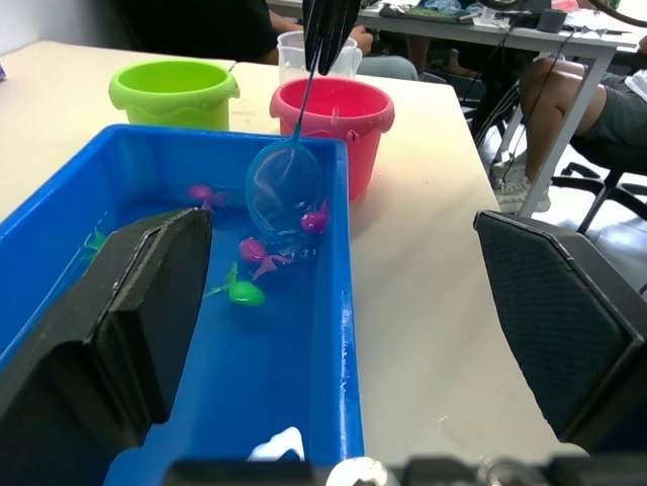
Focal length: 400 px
I'd like the distance from the camera to point column 388, row 370. Report lengths in m.
=> 0.234
Out of point column 333, row 221 and point column 589, row 123, which one is the farther away?
=> point column 589, row 123
Could you estimate how far point column 72, row 166 is from the camera, in m?
=> 0.263
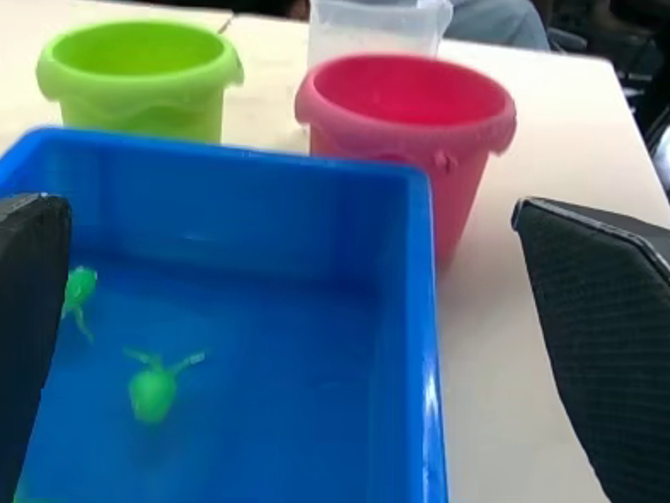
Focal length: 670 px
I'd like the distance from the camera to point column 604, row 236. Report lengths in m.
=> 0.082
Out of point column 21, row 173 and point column 500, row 128, which one is the farther away?
=> point column 500, row 128
Could you estimate how far point column 462, row 130 is from the camera, in m?
=> 0.315
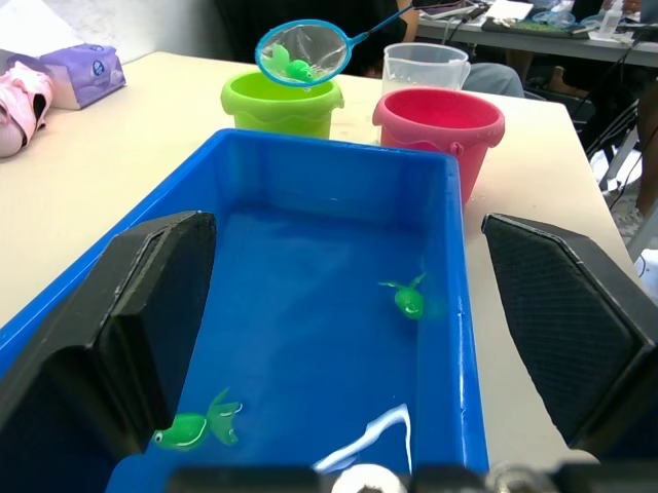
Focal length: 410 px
I'd like the distance from the camera to point column 453, row 178. Report lengths in m.
=> 0.268
Out of point column 582, row 272 and point column 171, row 50, which one is the farther away?
=> point column 171, row 50
Could you estimate how far point column 457, row 114 is from the camera, in m?
=> 0.385
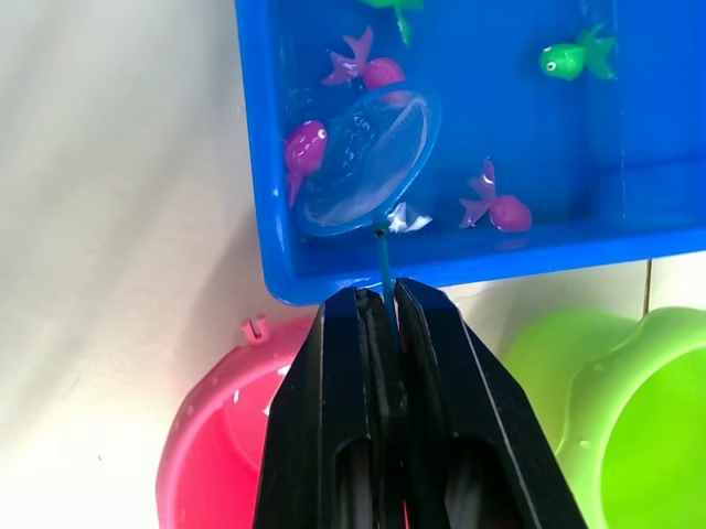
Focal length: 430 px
I'd like the distance from the camera to point column 565, row 444. Report lengths in m.
=> 0.163
Could you estimate how far point column 89, row 322 is from the camera, in m?
=> 0.208
